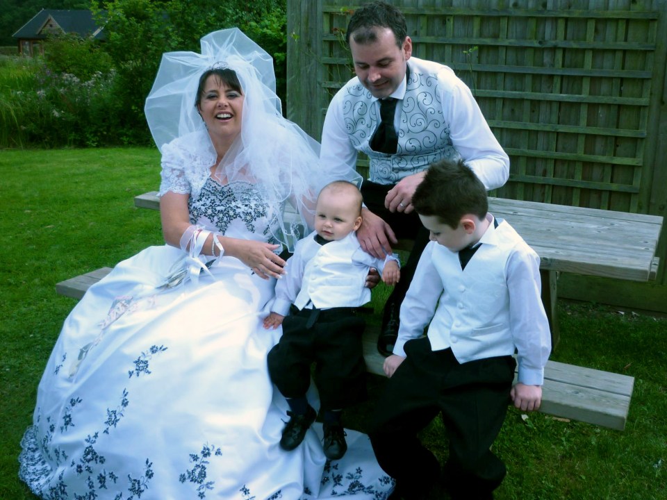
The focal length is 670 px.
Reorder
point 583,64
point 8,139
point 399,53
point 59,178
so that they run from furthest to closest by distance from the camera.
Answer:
point 8,139
point 59,178
point 583,64
point 399,53

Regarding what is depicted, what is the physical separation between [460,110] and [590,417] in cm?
138

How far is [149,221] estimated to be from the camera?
6.69m

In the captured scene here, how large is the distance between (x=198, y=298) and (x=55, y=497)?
0.98 m

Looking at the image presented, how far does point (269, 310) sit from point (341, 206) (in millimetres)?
580

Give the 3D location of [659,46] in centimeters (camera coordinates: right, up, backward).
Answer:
(216, 135, -445)

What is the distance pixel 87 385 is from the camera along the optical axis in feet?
8.91

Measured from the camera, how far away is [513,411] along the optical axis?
140 inches

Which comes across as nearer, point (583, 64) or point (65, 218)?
point (583, 64)

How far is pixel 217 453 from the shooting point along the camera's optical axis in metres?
2.47

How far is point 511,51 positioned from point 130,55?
27.9 feet

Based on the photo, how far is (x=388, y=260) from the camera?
287 centimetres

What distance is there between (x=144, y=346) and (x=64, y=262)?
333 cm

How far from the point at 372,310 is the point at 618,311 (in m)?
2.08

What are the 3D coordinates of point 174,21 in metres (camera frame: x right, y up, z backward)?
(-2.86, 4.09, -12.03)

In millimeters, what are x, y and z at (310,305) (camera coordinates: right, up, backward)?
(-95, -233, -2830)

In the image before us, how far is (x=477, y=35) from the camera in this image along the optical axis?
16.6 ft

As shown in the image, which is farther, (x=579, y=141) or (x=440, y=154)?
(x=579, y=141)

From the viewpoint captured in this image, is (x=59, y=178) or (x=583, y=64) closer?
(x=583, y=64)

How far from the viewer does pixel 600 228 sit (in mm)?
3252

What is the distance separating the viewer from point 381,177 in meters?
3.34

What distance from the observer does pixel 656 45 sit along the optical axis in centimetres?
445

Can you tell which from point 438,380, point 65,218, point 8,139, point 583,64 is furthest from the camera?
point 8,139
